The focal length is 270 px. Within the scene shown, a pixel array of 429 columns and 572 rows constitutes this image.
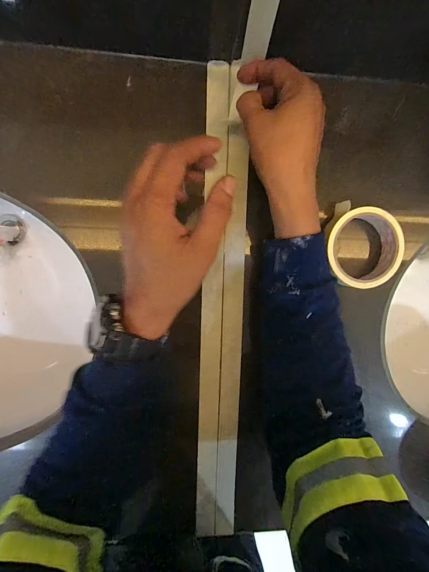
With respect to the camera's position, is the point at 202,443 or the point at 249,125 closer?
the point at 249,125

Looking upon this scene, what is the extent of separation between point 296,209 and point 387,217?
13.8 cm

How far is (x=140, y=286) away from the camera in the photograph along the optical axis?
0.212 meters

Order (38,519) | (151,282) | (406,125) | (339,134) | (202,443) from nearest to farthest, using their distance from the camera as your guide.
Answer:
1. (151,282)
2. (38,519)
3. (202,443)
4. (406,125)
5. (339,134)

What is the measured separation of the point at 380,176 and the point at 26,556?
60.7cm

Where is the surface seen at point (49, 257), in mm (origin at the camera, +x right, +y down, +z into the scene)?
(-299, -52, 489)

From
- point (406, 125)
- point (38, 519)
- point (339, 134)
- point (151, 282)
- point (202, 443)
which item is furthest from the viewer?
point (339, 134)

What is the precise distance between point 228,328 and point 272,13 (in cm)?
30.3

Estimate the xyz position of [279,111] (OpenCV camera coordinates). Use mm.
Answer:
(57, -154, 239)

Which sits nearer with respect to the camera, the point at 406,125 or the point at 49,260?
the point at 406,125

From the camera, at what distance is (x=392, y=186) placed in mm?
425

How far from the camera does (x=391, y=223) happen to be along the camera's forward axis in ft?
1.027

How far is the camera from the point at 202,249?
207 millimetres

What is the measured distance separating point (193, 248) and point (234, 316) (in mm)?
150

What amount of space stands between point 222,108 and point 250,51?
2.34 inches

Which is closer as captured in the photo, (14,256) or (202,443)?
(202,443)

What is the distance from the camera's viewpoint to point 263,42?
9.89 inches

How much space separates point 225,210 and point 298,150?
0.319 ft

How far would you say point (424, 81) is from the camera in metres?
0.346

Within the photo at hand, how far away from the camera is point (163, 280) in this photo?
0.676 ft

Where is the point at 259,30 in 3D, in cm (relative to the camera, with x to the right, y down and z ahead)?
(4.0, -22.7, 23.9)

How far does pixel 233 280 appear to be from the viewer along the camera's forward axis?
12.89 inches

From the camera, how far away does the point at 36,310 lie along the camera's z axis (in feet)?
1.586
